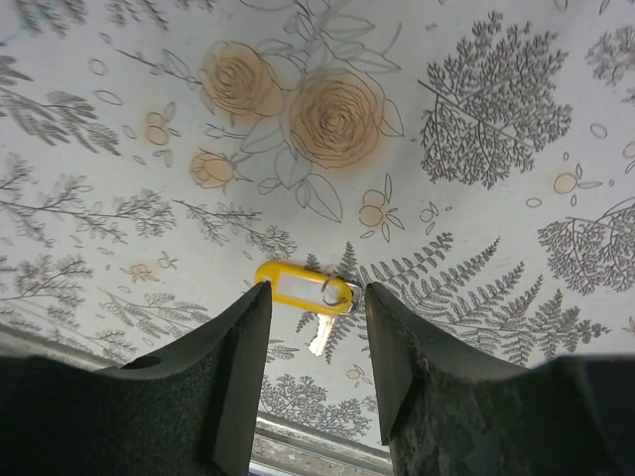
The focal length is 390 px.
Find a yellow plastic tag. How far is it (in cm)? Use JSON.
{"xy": [299, 287], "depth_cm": 19.3}
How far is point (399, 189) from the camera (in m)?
0.166
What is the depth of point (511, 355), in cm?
20.7
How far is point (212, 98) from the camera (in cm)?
15.3
